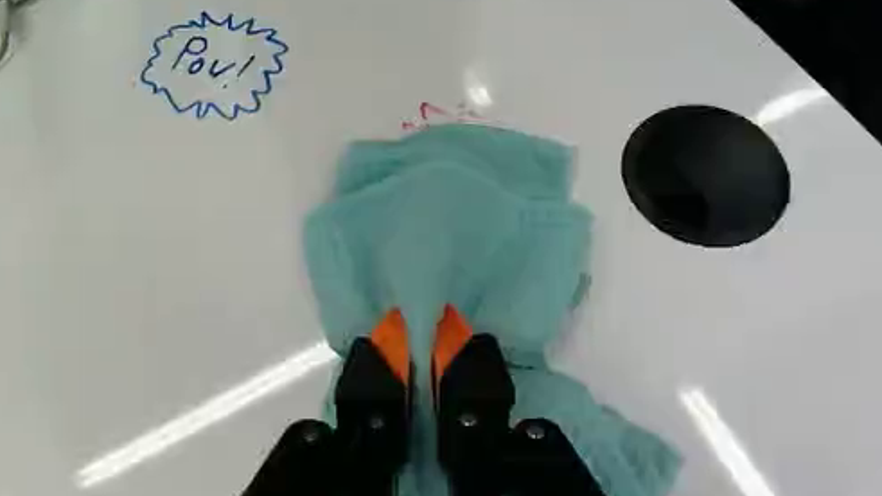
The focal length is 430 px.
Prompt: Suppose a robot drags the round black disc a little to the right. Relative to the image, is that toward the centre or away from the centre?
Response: away from the centre

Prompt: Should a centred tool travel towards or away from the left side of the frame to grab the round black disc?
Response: away from

